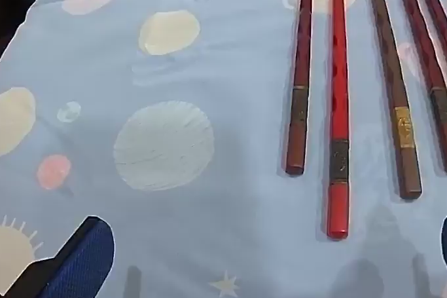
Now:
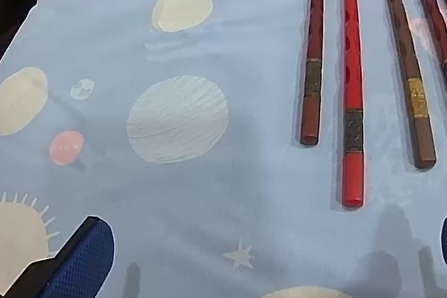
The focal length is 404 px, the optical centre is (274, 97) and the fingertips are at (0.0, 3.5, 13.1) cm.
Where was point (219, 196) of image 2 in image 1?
[205, 226]
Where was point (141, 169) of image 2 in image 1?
[129, 197]
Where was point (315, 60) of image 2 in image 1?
[301, 87]
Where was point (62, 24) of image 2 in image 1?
[50, 43]
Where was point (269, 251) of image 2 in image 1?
[255, 280]
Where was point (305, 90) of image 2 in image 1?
[292, 118]
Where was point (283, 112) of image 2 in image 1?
[269, 140]
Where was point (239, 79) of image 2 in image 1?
[225, 106]
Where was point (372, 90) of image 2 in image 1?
[358, 119]
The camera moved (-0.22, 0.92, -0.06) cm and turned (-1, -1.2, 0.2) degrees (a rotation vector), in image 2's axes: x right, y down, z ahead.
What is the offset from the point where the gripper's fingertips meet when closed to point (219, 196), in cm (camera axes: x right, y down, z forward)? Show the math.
Match in image 1: (205, 226)
Lens distortion: too large to triangulate
Depth ≈ 15.3 cm
Right of the camera ≈ -2.1 cm
Down from the camera ≈ 3.9 cm
From the fingertips = (right, down, depth) - fingertips = (-2.1, 3.9, 15.3) - (0.0, 3.5, 13.1) = (-2.1, 0.4, 2.2) cm
Between the fingers? no
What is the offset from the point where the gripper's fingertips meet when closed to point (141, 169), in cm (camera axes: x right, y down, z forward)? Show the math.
Match in image 1: (129, 197)
Lens distortion: too large to triangulate
Depth ≈ 16.4 cm
Right of the camera ≈ -5.7 cm
Down from the camera ≈ 3.1 cm
From the fingertips = (right, down, depth) - fingertips = (-5.7, 3.1, 16.4) - (0.0, 3.5, 13.1) = (-5.7, -0.4, 3.3) cm
Between the fingers? no
